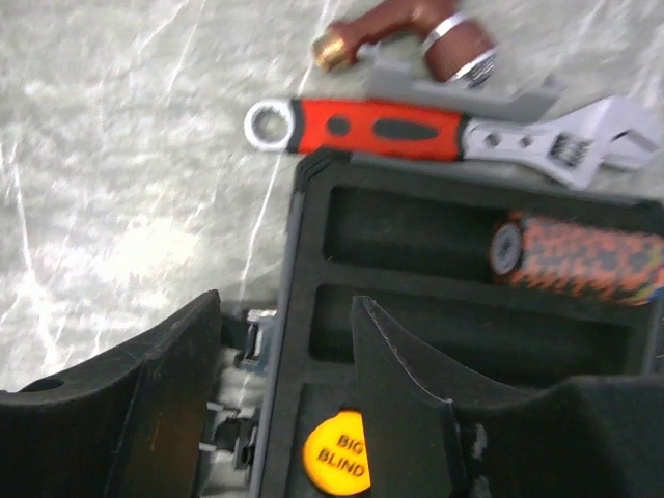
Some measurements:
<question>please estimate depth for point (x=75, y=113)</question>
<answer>26 centimeters</answer>
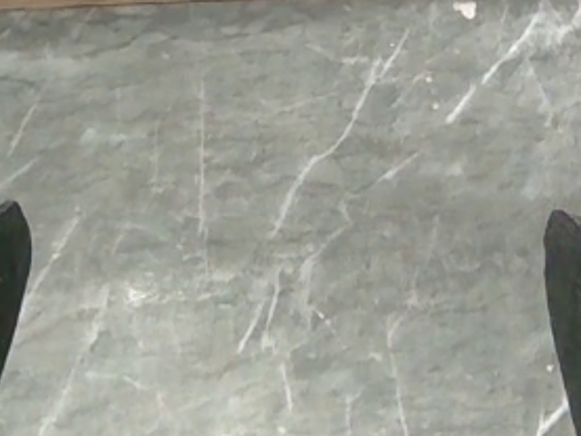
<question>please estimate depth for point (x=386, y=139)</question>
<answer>44 centimeters</answer>
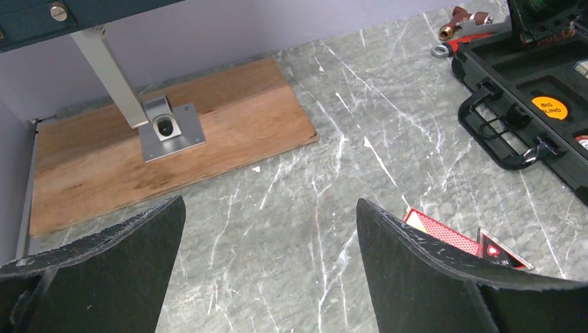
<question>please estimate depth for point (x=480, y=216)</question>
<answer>44 centimeters</answer>
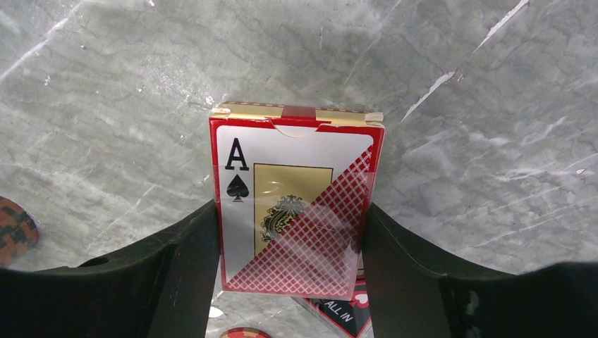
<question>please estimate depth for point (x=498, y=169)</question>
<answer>14 centimeters</answer>
